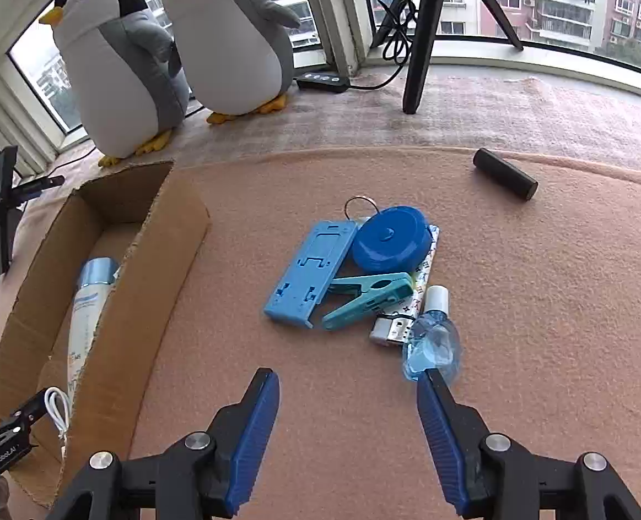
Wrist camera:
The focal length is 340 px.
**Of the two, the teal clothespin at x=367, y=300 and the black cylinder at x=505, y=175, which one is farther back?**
The black cylinder.

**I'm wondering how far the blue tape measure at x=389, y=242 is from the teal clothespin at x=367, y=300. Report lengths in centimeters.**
Around 3.7 cm.

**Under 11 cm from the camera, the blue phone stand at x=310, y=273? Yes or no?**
No.

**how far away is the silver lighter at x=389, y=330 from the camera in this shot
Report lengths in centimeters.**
Around 17.7 cm.

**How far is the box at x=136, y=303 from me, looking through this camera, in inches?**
Around 7.7 in.

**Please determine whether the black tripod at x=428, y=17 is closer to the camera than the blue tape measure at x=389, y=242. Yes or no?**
No.

